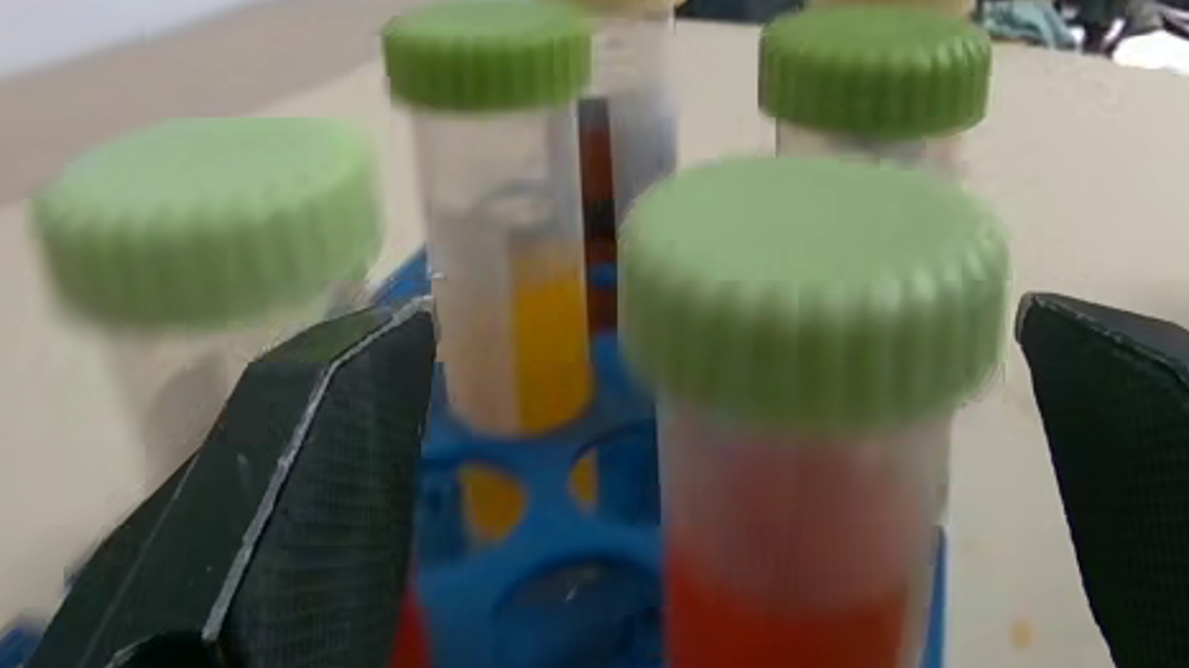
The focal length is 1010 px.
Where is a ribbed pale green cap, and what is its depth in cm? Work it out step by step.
Location: (190, 225)
Opposite edges: (37, 230), (381, 216)
Apparent size = √((381 - 37)² + (230 - 216)²) = 344 px
Real size ≈ 3.4 cm
Depth = focal length · real size / apparent size = 1010 · 3.4 / 344 = 10.0 cm
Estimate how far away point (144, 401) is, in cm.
10.6
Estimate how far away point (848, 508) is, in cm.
8.7
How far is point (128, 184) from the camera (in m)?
0.102
